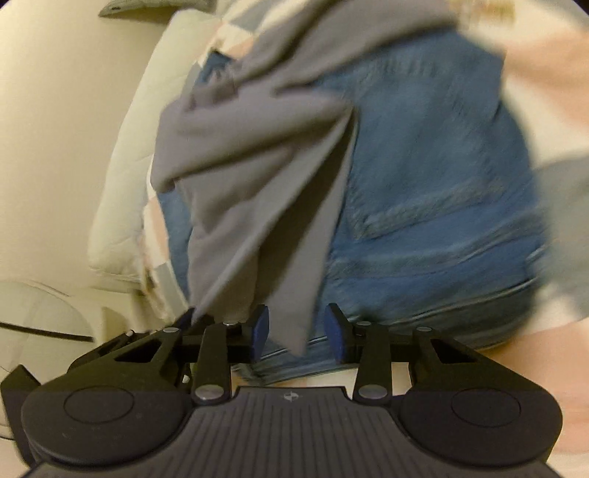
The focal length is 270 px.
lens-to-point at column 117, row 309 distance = 80.1 centimetres
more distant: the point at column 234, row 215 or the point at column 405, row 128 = the point at column 234, row 215
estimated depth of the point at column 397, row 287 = 18.2 centimetres
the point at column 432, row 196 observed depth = 16.9 centimetres
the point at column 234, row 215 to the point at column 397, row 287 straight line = 15.6 centimetres
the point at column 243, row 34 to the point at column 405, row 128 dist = 35.6 centimetres
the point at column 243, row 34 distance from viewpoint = 34.3 centimetres
